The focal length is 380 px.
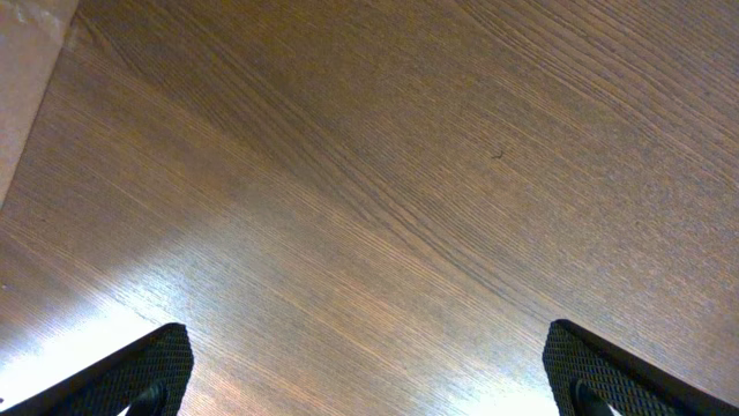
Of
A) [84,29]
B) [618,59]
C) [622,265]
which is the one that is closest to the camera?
[618,59]

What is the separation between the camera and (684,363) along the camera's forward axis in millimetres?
306

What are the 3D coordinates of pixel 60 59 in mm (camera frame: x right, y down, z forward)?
(-275, -132, 328)

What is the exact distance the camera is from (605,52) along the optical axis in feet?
0.902

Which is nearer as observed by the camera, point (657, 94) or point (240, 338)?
point (657, 94)

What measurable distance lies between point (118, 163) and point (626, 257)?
0.444 metres

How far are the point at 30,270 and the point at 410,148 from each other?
392 mm

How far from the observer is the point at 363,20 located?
0.958ft

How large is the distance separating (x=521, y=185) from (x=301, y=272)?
19.9 centimetres

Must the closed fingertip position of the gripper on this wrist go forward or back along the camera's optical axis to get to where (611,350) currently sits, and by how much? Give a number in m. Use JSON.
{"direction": "back", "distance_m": 0.021}

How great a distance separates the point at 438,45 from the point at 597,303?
24.5cm

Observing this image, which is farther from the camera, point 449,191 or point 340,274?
point 340,274

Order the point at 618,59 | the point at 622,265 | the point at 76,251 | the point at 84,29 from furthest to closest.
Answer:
the point at 76,251 > the point at 84,29 > the point at 622,265 > the point at 618,59

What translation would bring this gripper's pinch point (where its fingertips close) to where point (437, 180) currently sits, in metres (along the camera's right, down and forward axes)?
(0.054, -0.057, 0.211)

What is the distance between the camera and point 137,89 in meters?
0.324

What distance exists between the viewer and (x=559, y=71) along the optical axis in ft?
0.922

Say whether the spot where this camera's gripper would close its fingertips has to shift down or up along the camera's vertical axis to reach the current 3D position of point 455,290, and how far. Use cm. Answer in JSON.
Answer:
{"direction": "down", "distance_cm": 3.6}

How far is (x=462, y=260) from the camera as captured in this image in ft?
1.032

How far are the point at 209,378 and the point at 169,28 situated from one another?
32.2 centimetres

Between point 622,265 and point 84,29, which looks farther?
point 84,29

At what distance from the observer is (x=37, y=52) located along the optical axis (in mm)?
329

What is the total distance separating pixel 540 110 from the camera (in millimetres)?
287

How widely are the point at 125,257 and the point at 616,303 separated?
1.439 ft

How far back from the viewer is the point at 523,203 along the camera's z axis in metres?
0.301

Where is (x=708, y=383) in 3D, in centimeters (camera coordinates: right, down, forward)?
(27.8, 14.3, 30.6)

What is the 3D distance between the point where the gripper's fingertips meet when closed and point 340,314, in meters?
0.250

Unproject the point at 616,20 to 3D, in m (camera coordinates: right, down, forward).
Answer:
(0.179, -0.138, 0.271)
